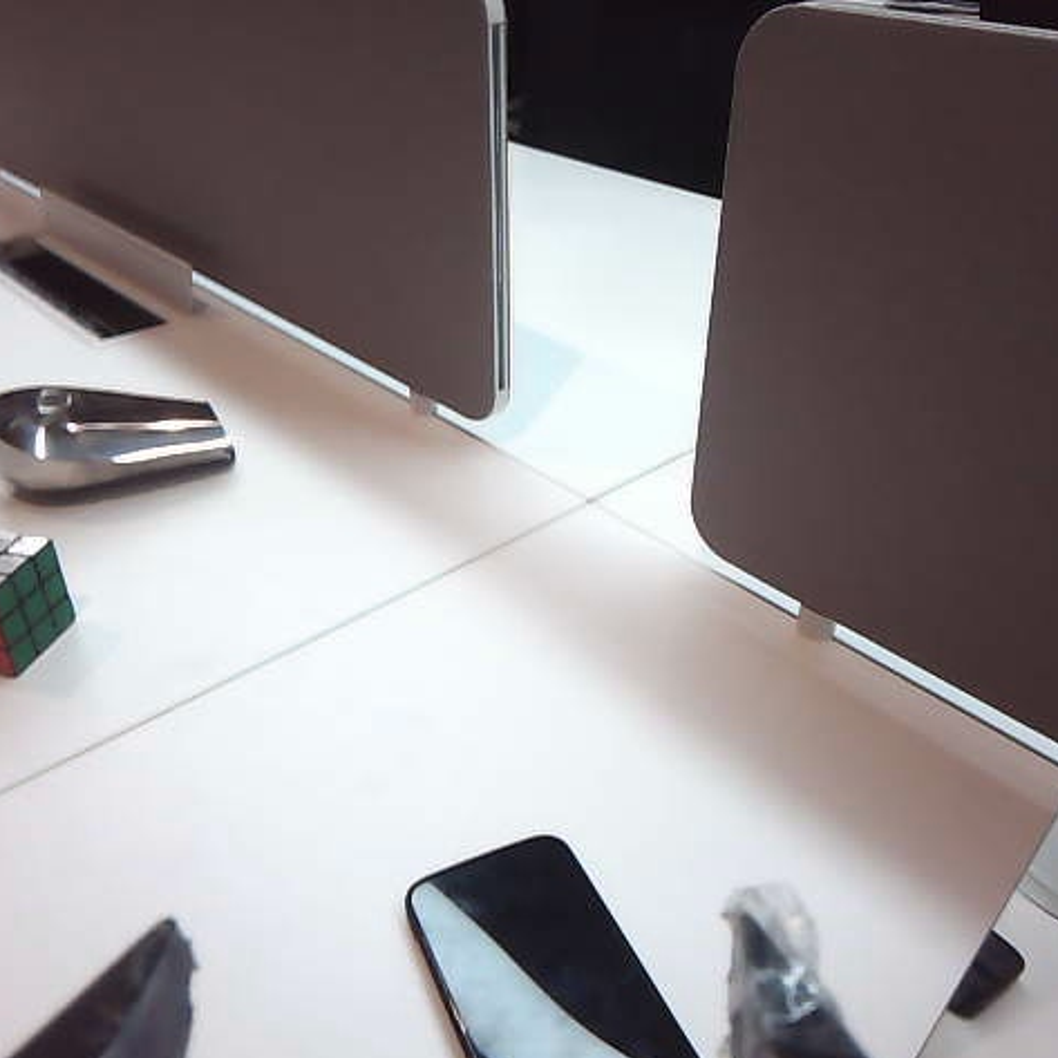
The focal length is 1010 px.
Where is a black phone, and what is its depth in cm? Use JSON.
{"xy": [546, 989], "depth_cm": 42.0}
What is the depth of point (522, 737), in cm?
55.3
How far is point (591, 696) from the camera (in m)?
0.582
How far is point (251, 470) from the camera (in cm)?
78.1
